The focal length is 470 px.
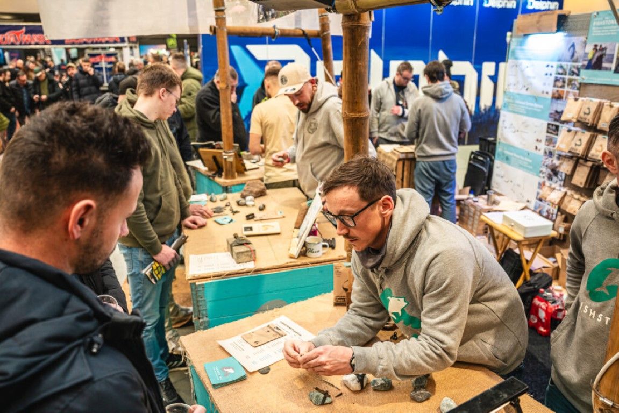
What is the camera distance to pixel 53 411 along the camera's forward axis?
0.78m

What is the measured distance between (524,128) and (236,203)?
3.99 metres

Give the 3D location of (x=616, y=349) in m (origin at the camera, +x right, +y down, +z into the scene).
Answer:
(0.68, 0.32, 1.05)

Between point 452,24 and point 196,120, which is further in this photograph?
point 452,24

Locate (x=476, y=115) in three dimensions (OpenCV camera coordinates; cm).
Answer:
(282, -153, 802)

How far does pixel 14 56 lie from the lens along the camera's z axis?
15336mm

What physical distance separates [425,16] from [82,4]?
544 centimetres

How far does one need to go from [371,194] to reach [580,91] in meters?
4.36

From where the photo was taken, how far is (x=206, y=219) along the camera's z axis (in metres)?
3.72

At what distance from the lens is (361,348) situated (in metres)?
1.72

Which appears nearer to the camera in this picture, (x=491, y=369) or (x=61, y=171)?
(x=61, y=171)

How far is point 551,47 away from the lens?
18.0ft

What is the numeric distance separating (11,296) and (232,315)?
7.28ft

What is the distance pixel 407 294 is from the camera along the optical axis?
1789 millimetres

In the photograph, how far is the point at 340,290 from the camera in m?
2.32

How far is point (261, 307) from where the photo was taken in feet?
9.55

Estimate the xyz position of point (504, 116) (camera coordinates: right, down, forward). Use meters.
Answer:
(2.67, -1.23, 6.48)

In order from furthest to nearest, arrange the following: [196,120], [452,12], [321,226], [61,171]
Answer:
[452,12]
[196,120]
[321,226]
[61,171]

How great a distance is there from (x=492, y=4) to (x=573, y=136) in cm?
355

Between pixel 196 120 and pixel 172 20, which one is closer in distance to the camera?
pixel 172 20

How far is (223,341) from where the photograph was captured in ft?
6.76

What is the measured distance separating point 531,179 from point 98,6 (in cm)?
508

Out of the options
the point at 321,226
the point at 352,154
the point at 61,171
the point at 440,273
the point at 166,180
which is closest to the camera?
the point at 61,171
